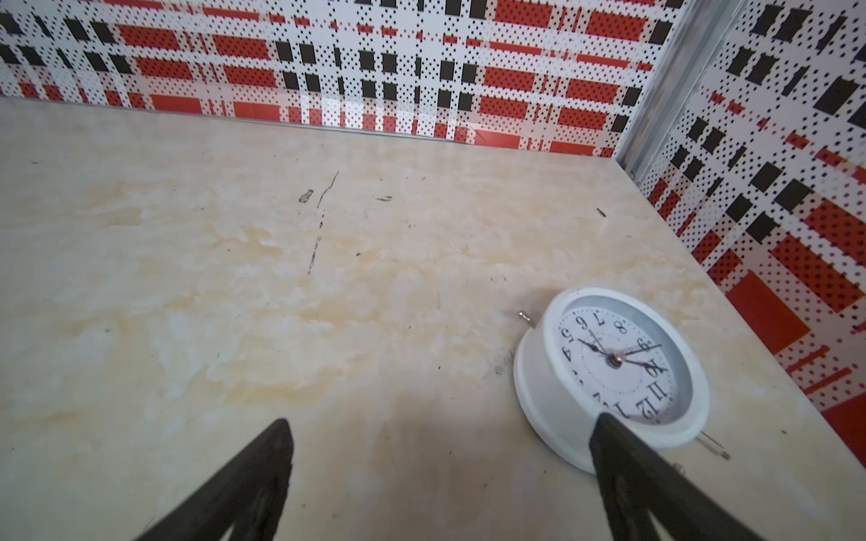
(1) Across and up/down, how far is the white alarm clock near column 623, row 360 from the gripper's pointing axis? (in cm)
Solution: Go 9.6 centimetres right and 2.4 centimetres down.
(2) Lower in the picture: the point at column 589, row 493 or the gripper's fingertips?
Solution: The point at column 589, row 493 is lower in the picture.
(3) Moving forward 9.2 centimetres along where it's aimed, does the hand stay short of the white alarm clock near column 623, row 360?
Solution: no
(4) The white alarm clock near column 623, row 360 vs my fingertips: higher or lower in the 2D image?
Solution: In the 2D image, the white alarm clock near column 623, row 360 appears higher than the fingertips.
